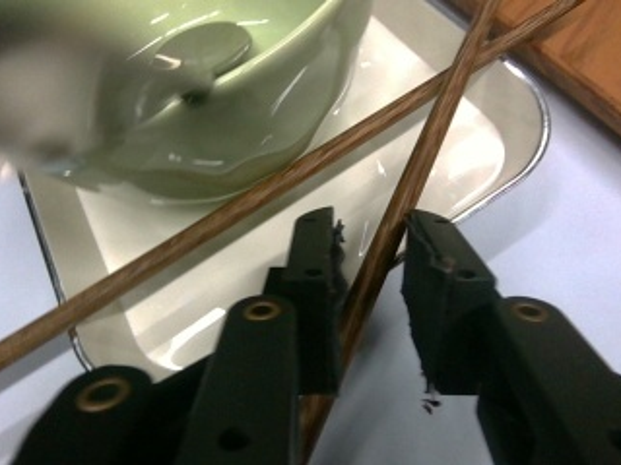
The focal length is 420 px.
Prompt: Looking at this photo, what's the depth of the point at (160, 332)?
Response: around 12.8 cm

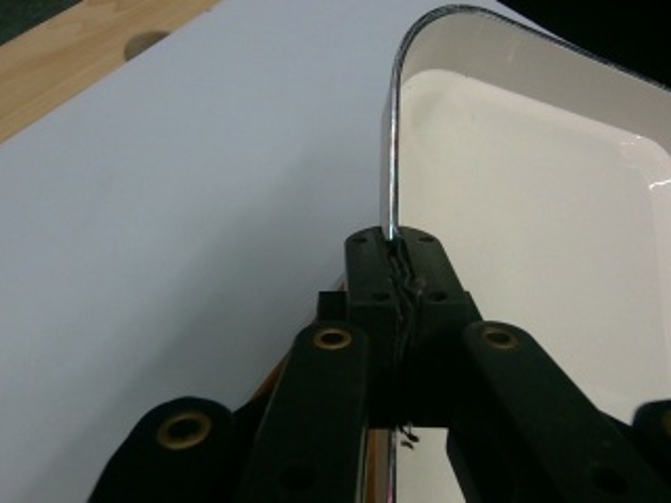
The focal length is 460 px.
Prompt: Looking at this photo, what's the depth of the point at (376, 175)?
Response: around 32.6 cm

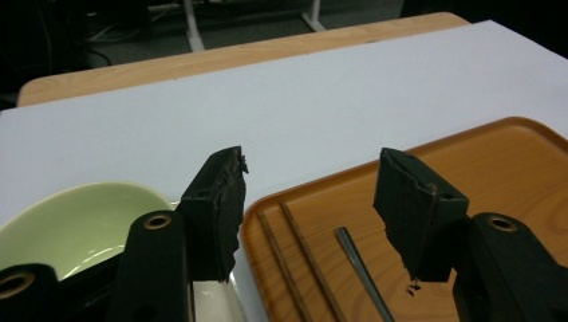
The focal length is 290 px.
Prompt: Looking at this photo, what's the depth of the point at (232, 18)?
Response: around 188.4 cm

